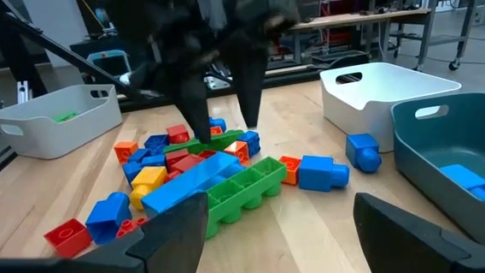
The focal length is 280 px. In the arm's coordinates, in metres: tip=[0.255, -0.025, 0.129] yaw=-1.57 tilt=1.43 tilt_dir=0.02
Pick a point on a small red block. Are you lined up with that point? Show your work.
Small red block: pixel (68, 238)
Spot straight below the gripper: below the image
Gap right in the image ≈ -0.226 m
Gap up in the image ≈ 0.123 m
Image right, in the arm's axes = (cos(yaw), sin(yaw)) = (cos(-1.57), sin(-1.57)) = (0.001, -1.000)
Image up, in the arm's axes = (-sin(yaw), cos(yaw)) = (1.000, 0.001)
Move = gap right * image right + gap up * image up = -0.226 * (0.001, -1.000) + 0.123 * (1.000, 0.001) = (0.123, 0.226) m
New position = tip + move = (0.255, -0.025) + (0.123, 0.226) = (0.378, 0.201) m
Length of the move = sqrt(0.123^2 + 0.226^2) = 0.257 m
Lined up (within 0.02 m)? 0.257 >= 0.02, so no
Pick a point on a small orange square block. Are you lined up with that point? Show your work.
Small orange square block: pixel (292, 181)
Spot straight below the gripper: below the image
Gap right in the image ≈ 0.018 m
Gap up in the image ≈ 0.210 m
Image right, in the arm's axes = (cos(yaw), sin(yaw)) = (cos(-1.57), sin(-1.57)) = (0.001, -1.000)
Image up, in the arm's axes = (-sin(yaw), cos(yaw)) = (1.000, 0.001)
Move = gap right * image right + gap up * image up = 0.018 * (0.001, -1.000) + 0.210 * (1.000, 0.001) = (0.210, -0.018) m
New position = tip + move = (0.255, -0.025) + (0.210, -0.018) = (0.465, -0.043) m
Length of the move = sqrt(0.210^2 + (-0.018)^2) = 0.211 m
Lined up (within 0.02 m)? 0.211 >= 0.02, so no
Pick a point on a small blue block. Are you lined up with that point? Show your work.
Small blue block: pixel (248, 137)
Spot straight below the gripper: below the image
Gap right in the image ≈ -0.036 m
Gap up in the image ≈ 0.298 m
Image right, in the arm's axes = (cos(yaw), sin(yaw)) = (cos(-1.57), sin(-1.57)) = (0.001, -1.000)
Image up, in the arm's axes = (-sin(yaw), cos(yaw)) = (1.000, 0.001)
Move = gap right * image right + gap up * image up = -0.036 * (0.001, -1.000) + 0.298 * (1.000, 0.001) = (0.298, 0.036) m
New position = tip + move = (0.255, -0.025) + (0.298, 0.036) = (0.553, 0.011) m
Length of the move = sqrt(0.298^2 + 0.036^2) = 0.300 m
Lined up (within 0.02 m)? 0.300 >= 0.02, so no
